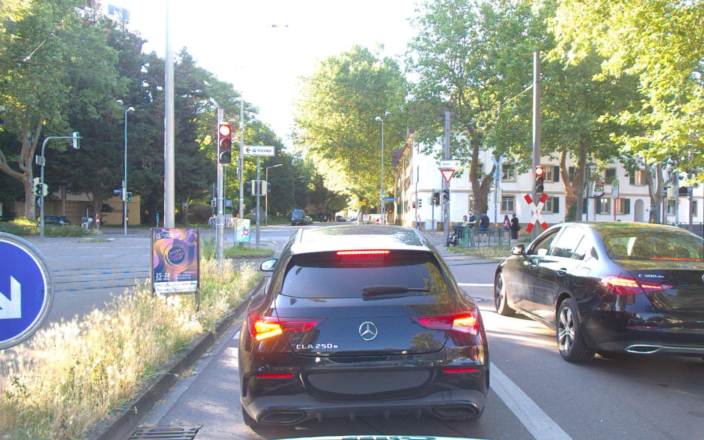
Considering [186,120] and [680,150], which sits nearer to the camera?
[680,150]

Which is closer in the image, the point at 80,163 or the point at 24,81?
the point at 24,81

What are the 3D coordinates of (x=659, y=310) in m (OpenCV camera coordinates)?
(2.73, 0.81, 5.35)

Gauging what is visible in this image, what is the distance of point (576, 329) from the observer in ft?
20.3

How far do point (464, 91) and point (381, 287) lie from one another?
47373 millimetres

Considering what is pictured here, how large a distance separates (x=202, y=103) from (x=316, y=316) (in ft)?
245

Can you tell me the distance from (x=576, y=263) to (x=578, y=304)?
491 millimetres

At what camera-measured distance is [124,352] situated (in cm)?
530

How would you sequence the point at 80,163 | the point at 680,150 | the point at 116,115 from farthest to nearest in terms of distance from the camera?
the point at 80,163, the point at 116,115, the point at 680,150

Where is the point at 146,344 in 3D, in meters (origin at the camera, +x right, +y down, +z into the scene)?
(-2.03, 1.17, 5.69)

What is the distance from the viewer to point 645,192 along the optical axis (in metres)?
62.5

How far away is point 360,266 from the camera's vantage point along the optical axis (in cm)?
406

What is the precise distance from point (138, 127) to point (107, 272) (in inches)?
1628

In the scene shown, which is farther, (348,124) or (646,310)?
(348,124)

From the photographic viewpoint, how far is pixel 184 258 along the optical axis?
829 centimetres

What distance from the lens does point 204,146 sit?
2432 inches

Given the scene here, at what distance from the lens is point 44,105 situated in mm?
37015

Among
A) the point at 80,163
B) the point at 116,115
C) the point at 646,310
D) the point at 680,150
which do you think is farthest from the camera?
the point at 80,163

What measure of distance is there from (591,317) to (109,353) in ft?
15.3

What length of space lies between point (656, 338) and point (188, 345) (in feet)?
15.2

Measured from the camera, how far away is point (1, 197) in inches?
2039

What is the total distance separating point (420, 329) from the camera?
3.64m

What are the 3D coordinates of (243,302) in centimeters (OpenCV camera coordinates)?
(-191, 138, 992)
